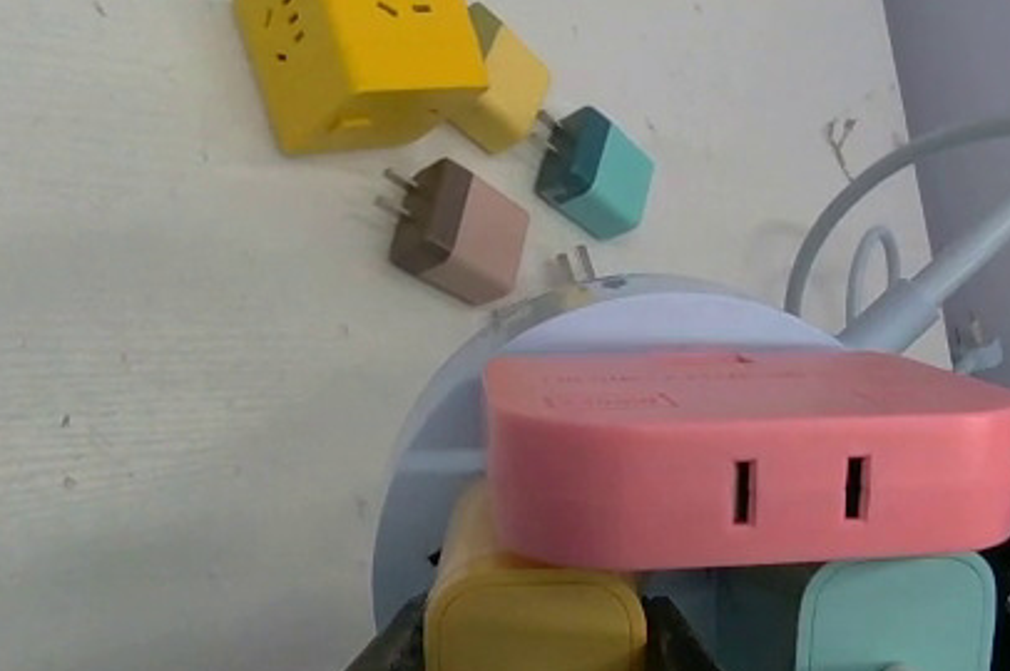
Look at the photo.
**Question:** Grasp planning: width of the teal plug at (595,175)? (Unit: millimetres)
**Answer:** 51

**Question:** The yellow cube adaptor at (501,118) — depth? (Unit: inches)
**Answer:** 15.4

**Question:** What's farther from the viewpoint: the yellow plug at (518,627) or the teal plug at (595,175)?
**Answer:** teal plug

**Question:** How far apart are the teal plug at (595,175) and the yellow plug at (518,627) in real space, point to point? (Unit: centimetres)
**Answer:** 33.2

